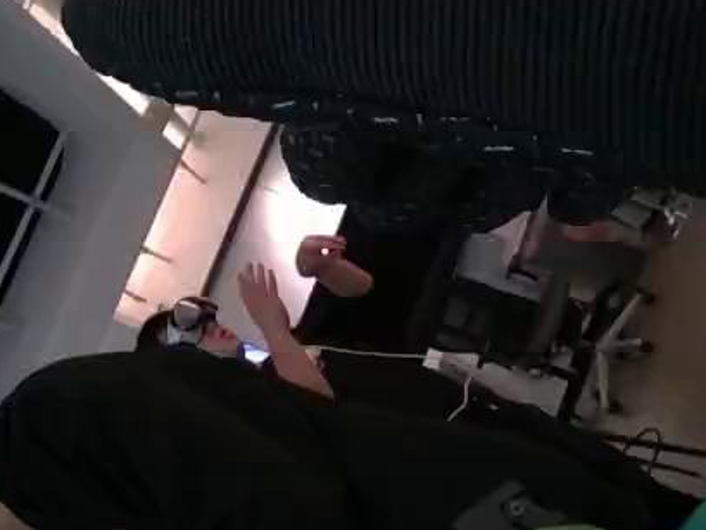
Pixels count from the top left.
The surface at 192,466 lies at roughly 57.4 cm from the camera.
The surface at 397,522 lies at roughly 59.6 cm from the camera.
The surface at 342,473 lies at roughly 62.1 cm from the camera.
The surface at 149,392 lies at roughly 62.2 cm from the camera.
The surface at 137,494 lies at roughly 59.5 cm from the camera.
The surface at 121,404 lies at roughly 61.4 cm from the camera.
